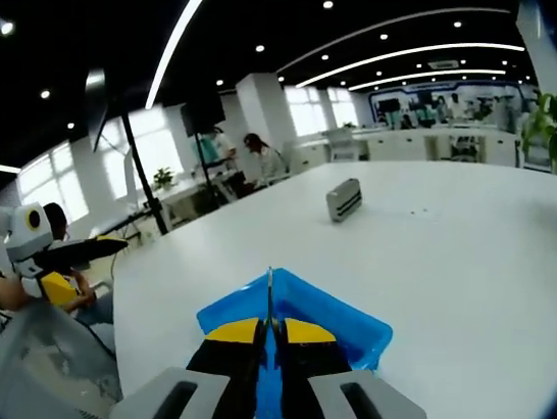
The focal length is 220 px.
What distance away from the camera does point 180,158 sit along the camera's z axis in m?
4.048

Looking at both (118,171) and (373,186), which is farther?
(118,171)

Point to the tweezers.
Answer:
(268, 295)

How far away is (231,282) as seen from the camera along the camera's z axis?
34.8cm

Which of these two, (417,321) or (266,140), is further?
(266,140)

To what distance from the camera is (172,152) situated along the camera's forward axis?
3.932 metres

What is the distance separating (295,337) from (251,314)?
7.25 inches

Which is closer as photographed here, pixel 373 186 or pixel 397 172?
pixel 373 186

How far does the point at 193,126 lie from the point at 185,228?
1373 mm

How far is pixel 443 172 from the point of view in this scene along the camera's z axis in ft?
1.955

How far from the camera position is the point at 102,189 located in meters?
3.046

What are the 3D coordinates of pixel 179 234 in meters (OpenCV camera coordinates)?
(-0.336, 0.084, 0.672)

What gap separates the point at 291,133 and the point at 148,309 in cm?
439.3

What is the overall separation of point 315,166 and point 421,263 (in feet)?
10.516

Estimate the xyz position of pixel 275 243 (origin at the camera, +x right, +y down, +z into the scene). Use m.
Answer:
(-0.005, 0.071, 0.446)

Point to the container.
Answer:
(348,311)

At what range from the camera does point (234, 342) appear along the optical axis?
0.236 feet

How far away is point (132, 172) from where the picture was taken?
2.263 ft

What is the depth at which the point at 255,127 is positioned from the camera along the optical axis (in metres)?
4.090
